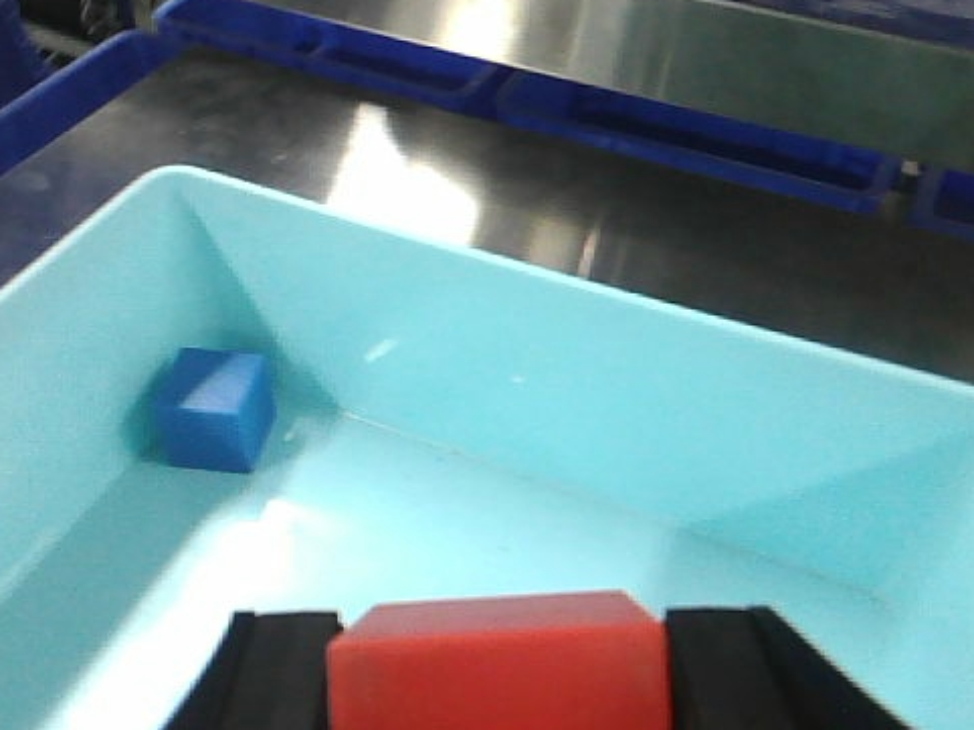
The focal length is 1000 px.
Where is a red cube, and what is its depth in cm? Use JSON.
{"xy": [504, 722], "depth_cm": 9.8}
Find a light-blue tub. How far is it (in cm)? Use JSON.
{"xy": [500, 427], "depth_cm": 39.7}
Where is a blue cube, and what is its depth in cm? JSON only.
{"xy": [217, 409], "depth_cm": 38.0}
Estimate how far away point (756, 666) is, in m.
0.096
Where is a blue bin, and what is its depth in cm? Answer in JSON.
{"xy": [55, 106], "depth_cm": 108.4}
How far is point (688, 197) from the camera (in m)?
0.570
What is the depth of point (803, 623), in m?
0.363
